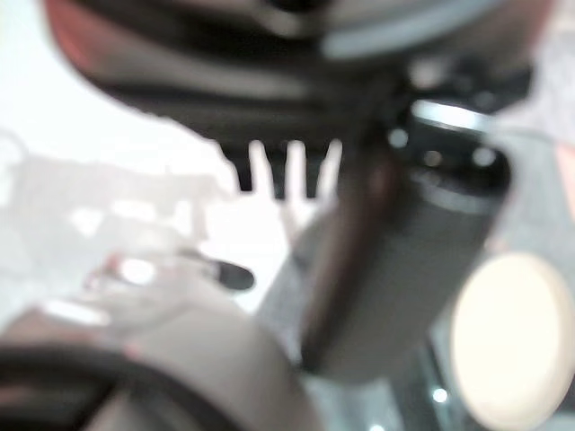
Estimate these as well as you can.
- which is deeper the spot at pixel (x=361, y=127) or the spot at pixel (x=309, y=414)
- The spot at pixel (x=309, y=414)
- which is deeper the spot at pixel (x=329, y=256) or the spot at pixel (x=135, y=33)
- The spot at pixel (x=329, y=256)
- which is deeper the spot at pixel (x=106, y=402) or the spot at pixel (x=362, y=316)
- The spot at pixel (x=106, y=402)
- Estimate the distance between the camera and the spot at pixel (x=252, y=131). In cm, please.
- 6.6 centimeters
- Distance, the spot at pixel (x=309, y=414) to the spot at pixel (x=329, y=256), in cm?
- 5.1 centimeters
